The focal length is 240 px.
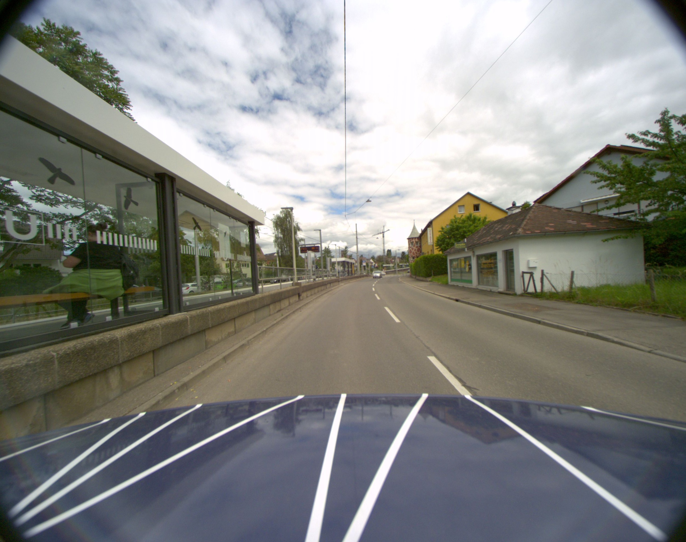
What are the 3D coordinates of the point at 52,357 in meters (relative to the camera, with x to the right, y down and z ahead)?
(-2.93, 0.84, 2.42)

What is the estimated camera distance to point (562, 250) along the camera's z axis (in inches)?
409

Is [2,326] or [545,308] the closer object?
[2,326]

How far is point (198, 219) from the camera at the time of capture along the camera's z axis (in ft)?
20.4

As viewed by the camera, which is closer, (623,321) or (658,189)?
(623,321)

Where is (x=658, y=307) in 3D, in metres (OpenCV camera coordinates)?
(7.77, 0.83, 5.96)

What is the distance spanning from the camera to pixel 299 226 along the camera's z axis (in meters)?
46.2

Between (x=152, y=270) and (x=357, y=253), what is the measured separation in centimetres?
4784

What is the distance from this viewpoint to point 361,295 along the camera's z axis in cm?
1604

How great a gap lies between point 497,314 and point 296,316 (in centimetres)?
711

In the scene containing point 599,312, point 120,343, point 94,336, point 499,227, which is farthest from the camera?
point 499,227

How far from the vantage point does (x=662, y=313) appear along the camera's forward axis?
19.2ft

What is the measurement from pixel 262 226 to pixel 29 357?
6.20 m

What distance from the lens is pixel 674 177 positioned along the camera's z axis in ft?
31.2

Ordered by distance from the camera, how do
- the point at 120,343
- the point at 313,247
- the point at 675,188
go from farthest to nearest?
the point at 313,247, the point at 675,188, the point at 120,343

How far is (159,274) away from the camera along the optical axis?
12.4 ft

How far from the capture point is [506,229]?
41.9 feet

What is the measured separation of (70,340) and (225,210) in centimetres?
355

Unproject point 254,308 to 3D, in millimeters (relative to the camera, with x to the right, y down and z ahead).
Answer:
(-2523, 975, 6756)

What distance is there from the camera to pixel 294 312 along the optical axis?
31.6 feet

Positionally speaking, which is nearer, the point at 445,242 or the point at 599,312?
the point at 599,312

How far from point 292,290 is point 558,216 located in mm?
12968

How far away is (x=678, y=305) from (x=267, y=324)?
1067cm
